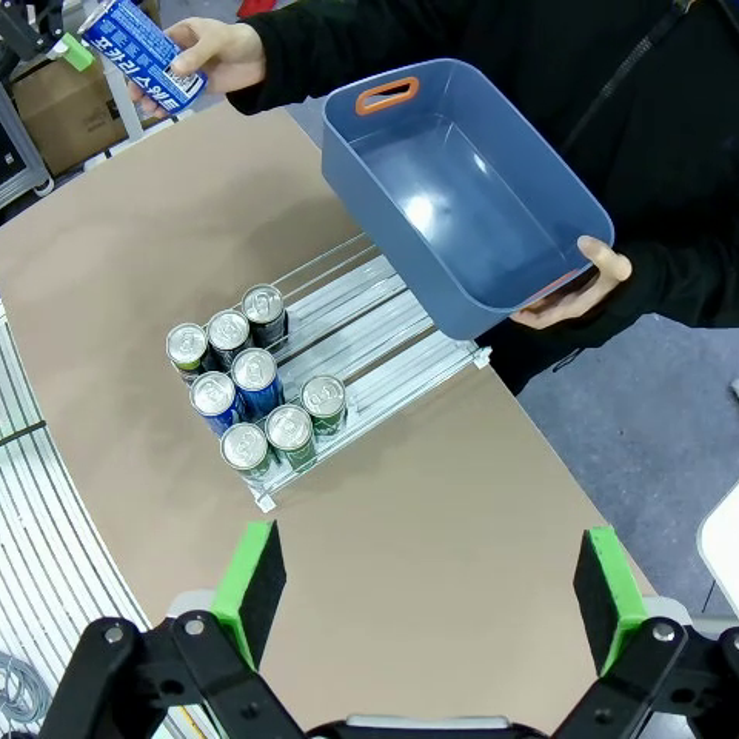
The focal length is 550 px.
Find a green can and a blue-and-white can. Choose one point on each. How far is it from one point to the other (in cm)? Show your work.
Green can: pixel (288, 424), depth ≈ 59.4 cm
Blue-and-white can: pixel (120, 31), depth ≈ 35.4 cm
Offset across the image ≈ 36.1 cm
Depth offset = 59.4 − 35.4 = 24.0 cm
Straight-line distance = √(offset across the image² + depth offset²) = √(36.1² + 24.0²) = 43.3 cm
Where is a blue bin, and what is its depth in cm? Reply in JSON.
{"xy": [470, 203], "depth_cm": 60.1}
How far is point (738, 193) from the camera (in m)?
0.53
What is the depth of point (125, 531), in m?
0.66
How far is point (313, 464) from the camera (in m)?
0.69
